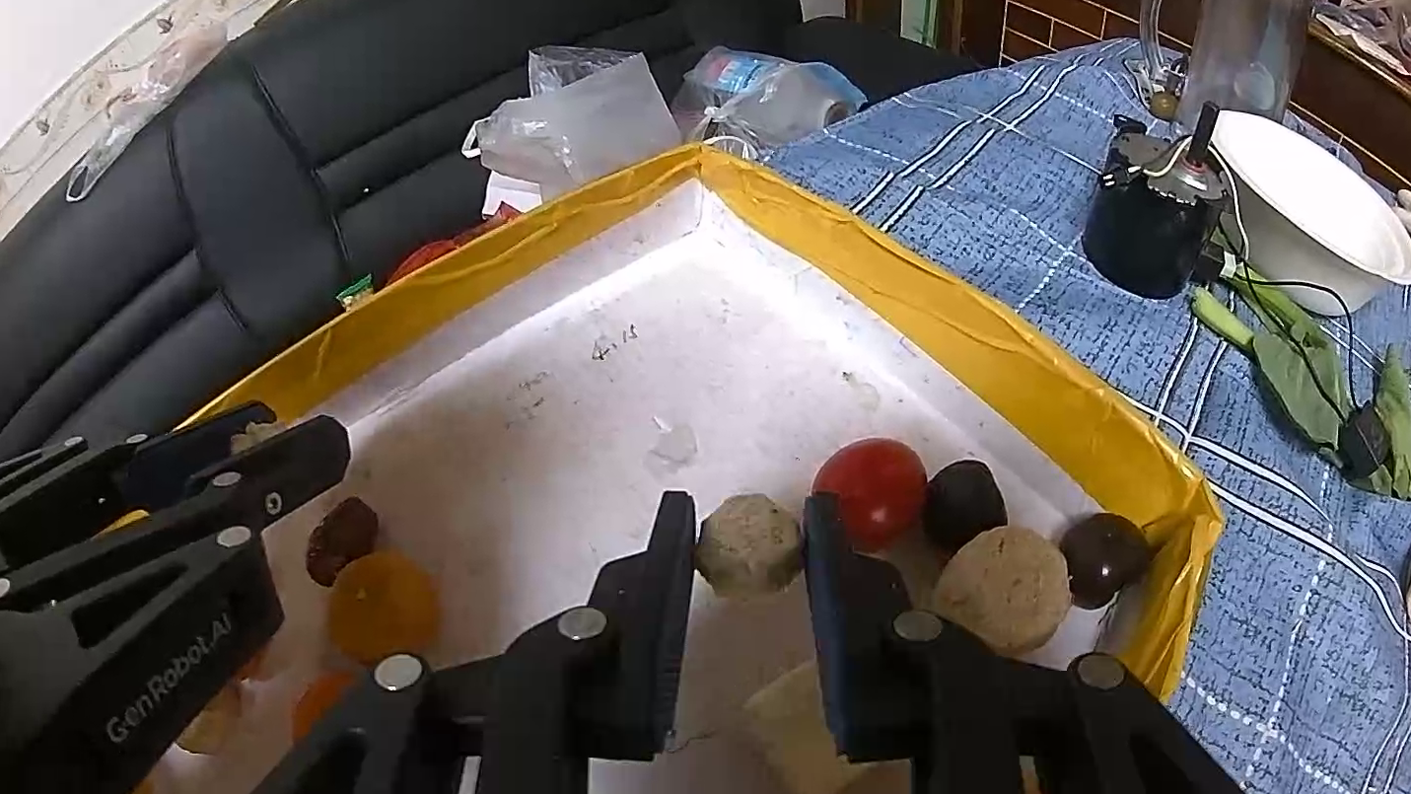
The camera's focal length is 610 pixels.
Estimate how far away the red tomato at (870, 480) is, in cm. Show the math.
Physical size ~ 2.8 cm
Opposite edges: (844, 447), (911, 531)
Apparent size = sqrt((911 - 844)**2 + (531 - 447)**2) = 107 px
Depth = focal length * physical size / apparent size = 610 * 2.8 / 107 = 16.0 cm
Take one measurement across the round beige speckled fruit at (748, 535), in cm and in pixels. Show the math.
Physical size ~ 2.0 cm
Opposite edges: (748, 494), (748, 596)
Apparent size = 596 - 494 = 102 px
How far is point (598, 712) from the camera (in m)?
0.064
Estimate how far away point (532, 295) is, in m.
0.216
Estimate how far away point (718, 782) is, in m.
0.121
